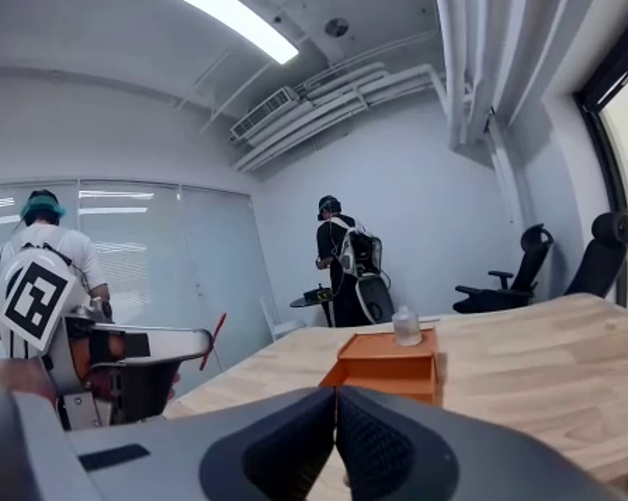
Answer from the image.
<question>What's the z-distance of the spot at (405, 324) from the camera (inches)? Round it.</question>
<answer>18 in</answer>
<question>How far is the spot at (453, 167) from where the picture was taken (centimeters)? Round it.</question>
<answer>191 cm</answer>
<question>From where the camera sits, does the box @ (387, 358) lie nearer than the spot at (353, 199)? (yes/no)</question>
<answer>yes</answer>
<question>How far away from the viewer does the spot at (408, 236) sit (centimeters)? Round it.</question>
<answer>217 cm</answer>
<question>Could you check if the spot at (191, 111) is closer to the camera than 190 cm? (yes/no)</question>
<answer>no</answer>
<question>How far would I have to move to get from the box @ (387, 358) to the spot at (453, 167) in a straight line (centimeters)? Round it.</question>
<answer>226 cm</answer>
